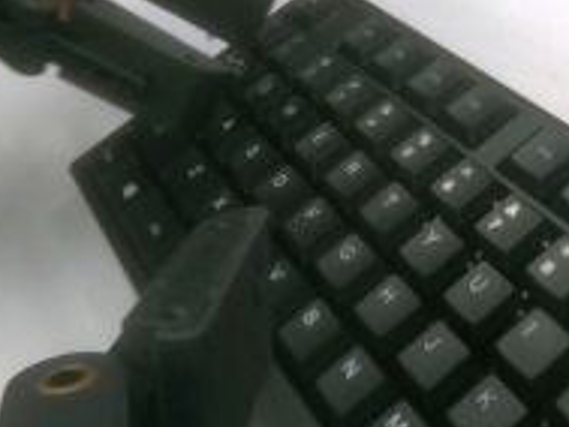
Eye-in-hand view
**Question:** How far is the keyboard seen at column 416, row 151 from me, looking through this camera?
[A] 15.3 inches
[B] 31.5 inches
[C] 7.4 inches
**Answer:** [C]

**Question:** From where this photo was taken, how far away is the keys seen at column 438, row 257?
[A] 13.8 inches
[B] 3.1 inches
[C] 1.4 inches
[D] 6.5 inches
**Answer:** [D]

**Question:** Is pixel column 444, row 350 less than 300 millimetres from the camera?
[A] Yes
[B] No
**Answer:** [A]

